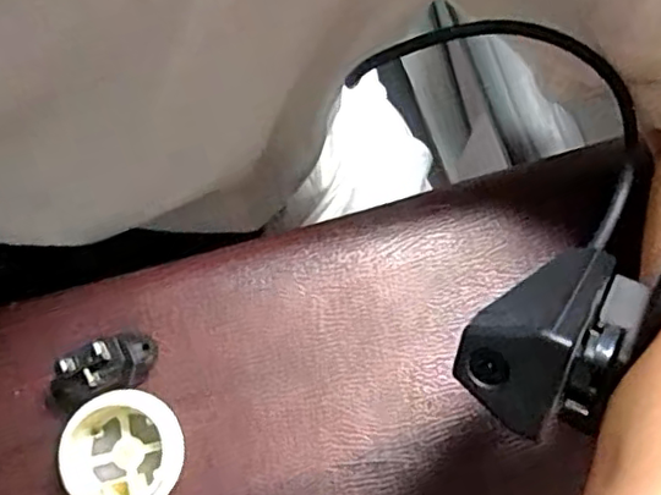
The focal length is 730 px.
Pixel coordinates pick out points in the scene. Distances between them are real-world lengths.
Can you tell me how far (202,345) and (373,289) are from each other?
0.256 feet

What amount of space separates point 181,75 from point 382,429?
0.538ft

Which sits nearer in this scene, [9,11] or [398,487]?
[9,11]

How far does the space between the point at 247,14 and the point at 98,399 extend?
161mm

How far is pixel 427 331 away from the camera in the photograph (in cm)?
31.8

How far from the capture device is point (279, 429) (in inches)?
12.14

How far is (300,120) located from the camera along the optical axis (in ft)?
1.06

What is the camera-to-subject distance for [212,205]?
378 millimetres

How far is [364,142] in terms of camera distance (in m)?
0.55

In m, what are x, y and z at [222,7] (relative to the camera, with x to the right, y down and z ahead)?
(-0.035, -0.078, 0.240)

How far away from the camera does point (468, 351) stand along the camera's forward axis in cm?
20.2

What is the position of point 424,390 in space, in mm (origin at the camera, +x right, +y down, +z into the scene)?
(40, 61, 311)

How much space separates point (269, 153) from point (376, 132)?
0.744 ft

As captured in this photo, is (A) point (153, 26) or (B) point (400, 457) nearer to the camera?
(A) point (153, 26)

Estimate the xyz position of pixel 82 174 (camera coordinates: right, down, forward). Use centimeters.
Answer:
(-10.0, -3.0, 29.8)

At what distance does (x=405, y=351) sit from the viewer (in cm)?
31.6

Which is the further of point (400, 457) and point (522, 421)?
point (400, 457)

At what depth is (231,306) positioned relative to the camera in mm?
320

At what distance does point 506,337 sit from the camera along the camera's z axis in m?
0.20

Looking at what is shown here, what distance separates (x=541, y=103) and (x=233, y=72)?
26.1cm

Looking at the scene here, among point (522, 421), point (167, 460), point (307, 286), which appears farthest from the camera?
point (307, 286)

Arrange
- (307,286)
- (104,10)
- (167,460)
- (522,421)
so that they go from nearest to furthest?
(522,421) → (104,10) → (167,460) → (307,286)

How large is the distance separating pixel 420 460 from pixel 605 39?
0.18 meters
